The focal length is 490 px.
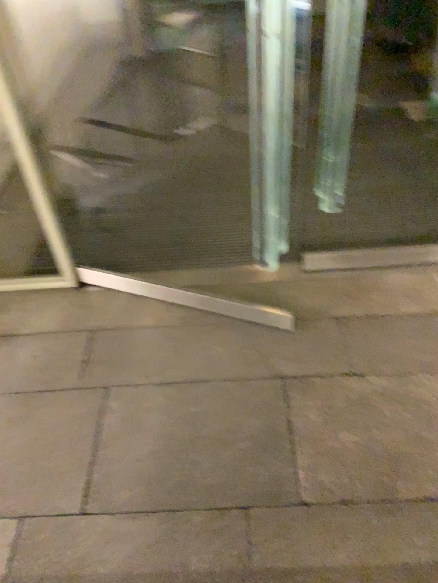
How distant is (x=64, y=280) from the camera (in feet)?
8.43

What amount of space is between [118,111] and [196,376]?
3.33 meters

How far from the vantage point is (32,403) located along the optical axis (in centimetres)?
210

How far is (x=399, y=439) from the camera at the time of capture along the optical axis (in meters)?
1.86

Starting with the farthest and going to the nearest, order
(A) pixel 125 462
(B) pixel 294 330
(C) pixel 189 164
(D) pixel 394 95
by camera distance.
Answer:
(D) pixel 394 95, (C) pixel 189 164, (B) pixel 294 330, (A) pixel 125 462

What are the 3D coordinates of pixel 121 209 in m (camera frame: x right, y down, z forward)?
(-0.66, -0.51, 3.30)

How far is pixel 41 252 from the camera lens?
2.97 metres

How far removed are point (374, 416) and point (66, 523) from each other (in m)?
1.21

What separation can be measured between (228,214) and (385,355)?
1.43m

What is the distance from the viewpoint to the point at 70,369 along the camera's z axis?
2.24 m

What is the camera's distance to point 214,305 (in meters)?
2.42

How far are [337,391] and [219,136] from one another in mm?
2652

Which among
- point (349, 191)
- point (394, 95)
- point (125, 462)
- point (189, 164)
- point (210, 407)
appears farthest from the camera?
point (394, 95)

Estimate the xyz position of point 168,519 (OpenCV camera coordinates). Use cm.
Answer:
(-17, 81, 169)

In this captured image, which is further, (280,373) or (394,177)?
(394,177)

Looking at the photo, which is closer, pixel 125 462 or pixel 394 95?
pixel 125 462

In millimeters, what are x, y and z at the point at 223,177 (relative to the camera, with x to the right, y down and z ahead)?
(40, -776, 3512)

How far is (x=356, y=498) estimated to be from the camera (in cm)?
170

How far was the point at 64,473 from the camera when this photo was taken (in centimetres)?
184

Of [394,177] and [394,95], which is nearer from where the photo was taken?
[394,177]

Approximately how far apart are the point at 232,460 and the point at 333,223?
1688mm

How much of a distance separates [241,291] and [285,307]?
0.83 ft

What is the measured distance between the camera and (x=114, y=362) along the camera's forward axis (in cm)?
225
